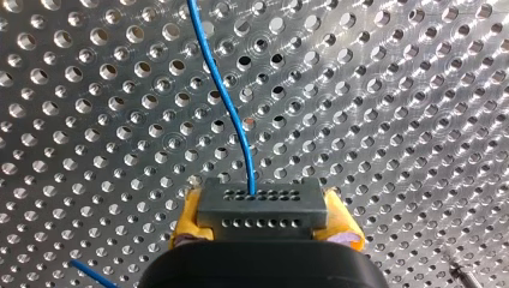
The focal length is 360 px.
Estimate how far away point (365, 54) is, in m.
0.218
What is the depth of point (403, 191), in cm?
27.2
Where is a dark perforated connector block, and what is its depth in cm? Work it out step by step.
Pixel: (281, 213)
Opposite edges: (198, 209), (325, 209)
Span in pixels = 325 - 198 = 127 px
True span ≈ 3.9 cm
Distance = focal length × true span / span in pixels = 360 × 3.9 / 127 = 11.1 cm
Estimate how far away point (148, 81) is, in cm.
21.8
